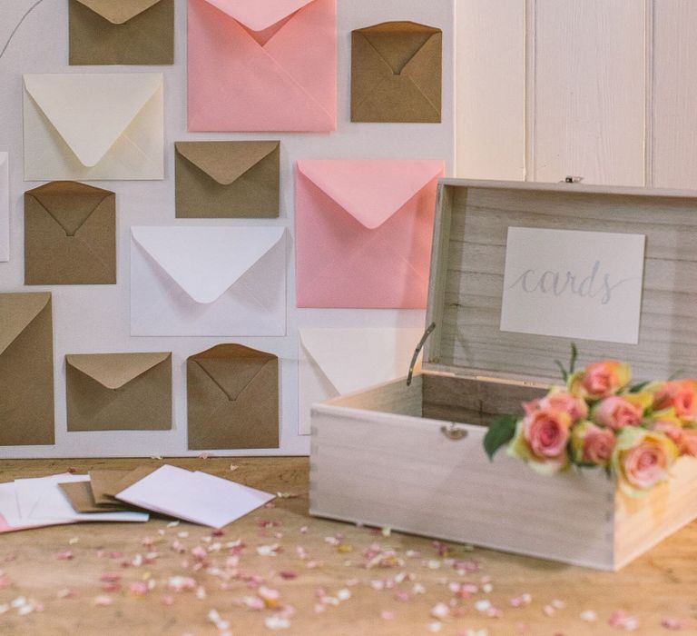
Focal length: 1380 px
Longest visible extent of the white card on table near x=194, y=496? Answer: 14 cm
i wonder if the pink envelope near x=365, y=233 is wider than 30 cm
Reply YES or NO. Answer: NO
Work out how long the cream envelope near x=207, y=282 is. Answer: 16 cm
